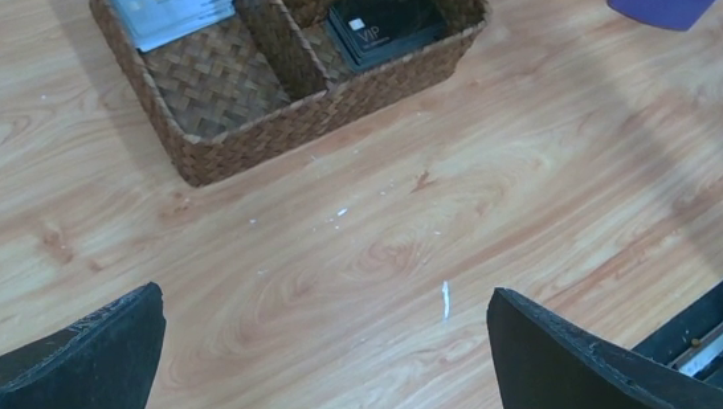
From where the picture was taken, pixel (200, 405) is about 37.8 centimetres away.
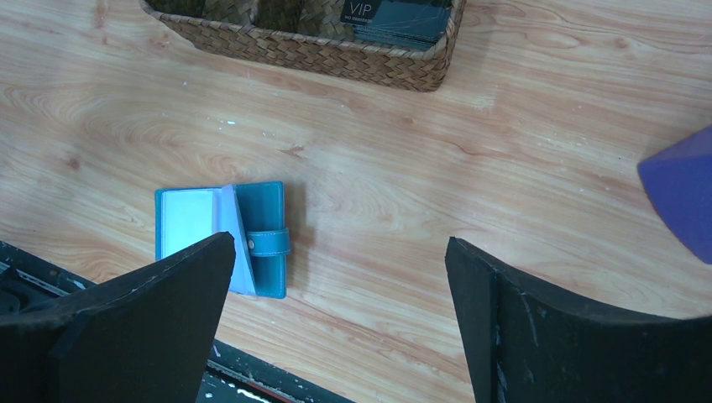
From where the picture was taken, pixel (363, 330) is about 32.9 centimetres away.
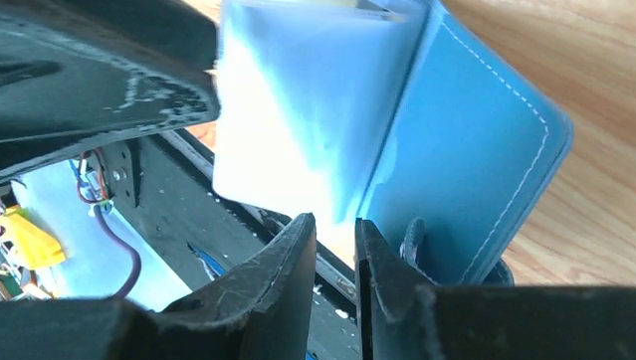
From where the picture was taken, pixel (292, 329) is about 10.5 centimetres away.
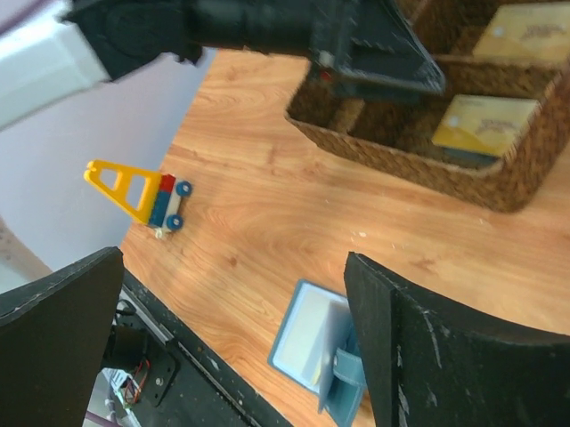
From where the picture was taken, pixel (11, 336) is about 7.4 centimetres away.
